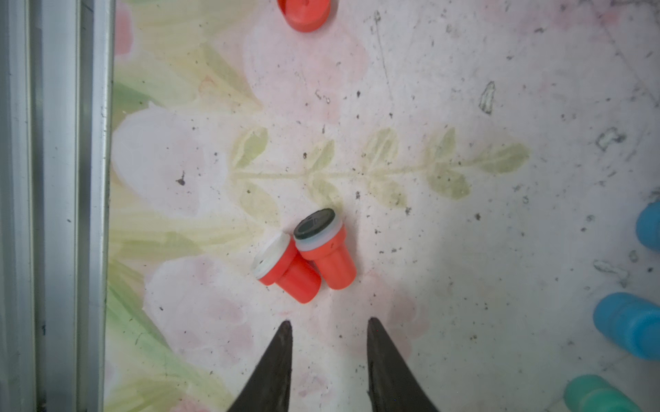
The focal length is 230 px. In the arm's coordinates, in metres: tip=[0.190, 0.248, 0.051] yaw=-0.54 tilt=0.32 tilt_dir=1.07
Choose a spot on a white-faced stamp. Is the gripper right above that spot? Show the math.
White-faced stamp: pixel (286, 272)
Spot straight below the gripper: (329, 282)
Offset right in the picture ≈ -0.022 m
Offset up in the picture ≈ 0.015 m
Picture right, in the arm's axes = (cos(yaw), sin(yaw)) = (cos(-0.54), sin(-0.54)) = (0.858, -0.514)
Picture up, in the arm's axes = (-sin(yaw), cos(yaw)) = (0.514, 0.858)
Move = offset right · picture right + offset up · picture up = -0.022 · (0.858, -0.514) + 0.015 · (0.514, 0.858) = (-0.011, 0.024) m
Target = tip + move = (0.190, 0.248) + (-0.011, 0.024) = (0.179, 0.272) m
Length of the move = √((-0.011)² + 0.024²) = 0.026 m
Lined up (within 0.02 m)? 0.026 ≥ 0.02, so no
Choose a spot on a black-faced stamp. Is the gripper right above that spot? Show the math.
Black-faced stamp: pixel (329, 260)
Spot straight below the gripper: (329, 282)
Offset right in the picture ≈ 0.000 m
Offset up in the picture ≈ 0.021 m
Picture right, in the arm's axes = (cos(yaw), sin(yaw)) = (cos(-0.54), sin(-0.54)) = (0.858, -0.514)
Picture up, in the arm's axes = (-sin(yaw), cos(yaw)) = (0.514, 0.858)
Move = offset right · picture right + offset up · picture up = 0.000 · (0.858, -0.514) + 0.021 · (0.514, 0.858) = (0.011, 0.018) m
Target = tip + move = (0.190, 0.248) + (0.011, 0.018) = (0.201, 0.266) m
Length of the move = √(0.011² + 0.018²) = 0.021 m
Lined up (within 0.02 m)? 0.021 ≥ 0.02, so no
